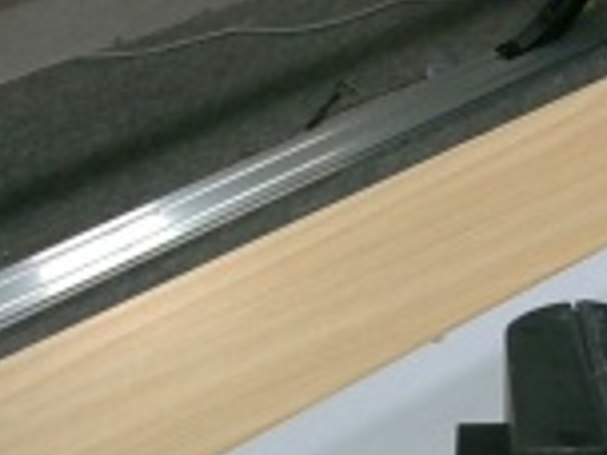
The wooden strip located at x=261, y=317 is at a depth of 0.364 meters.
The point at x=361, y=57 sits 1.489 meters from the camera.
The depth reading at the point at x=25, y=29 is 1.657 meters.
